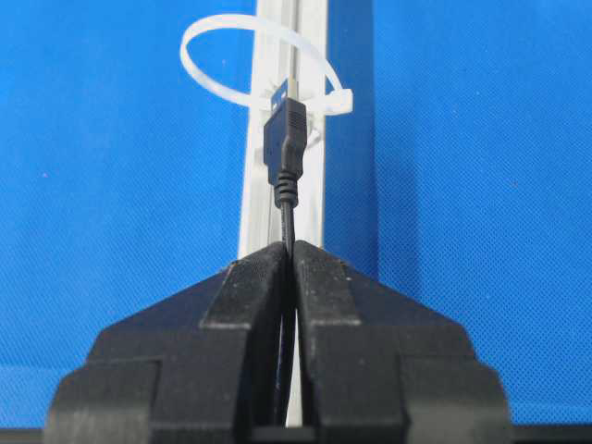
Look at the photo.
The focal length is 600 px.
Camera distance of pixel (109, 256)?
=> The distance from the camera to pixel (109, 256) is 9.1 inches.
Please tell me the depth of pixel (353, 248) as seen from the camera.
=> From the lens, pixel (353, 248) is about 9.2 inches away.
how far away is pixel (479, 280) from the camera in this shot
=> Looking through the camera, pixel (479, 280) is about 9.0 inches away.
